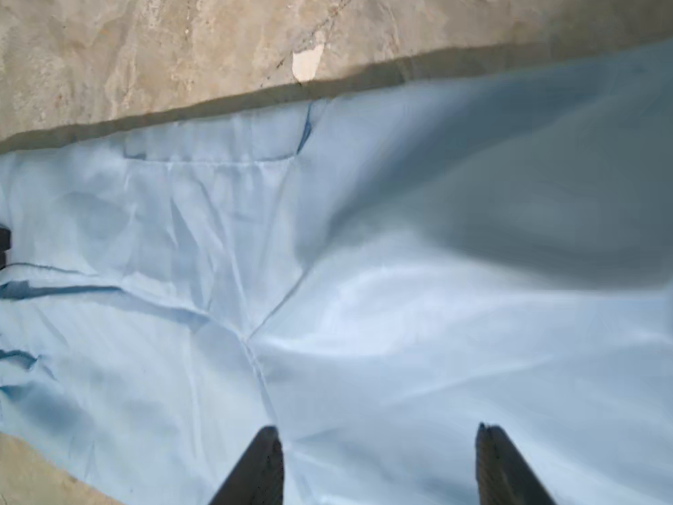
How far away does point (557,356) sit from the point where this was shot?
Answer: 15.1 cm.
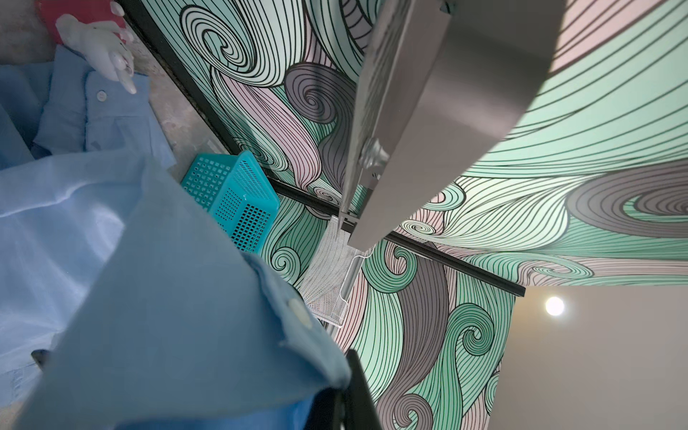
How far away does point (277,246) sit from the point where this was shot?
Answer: 79.7 cm.
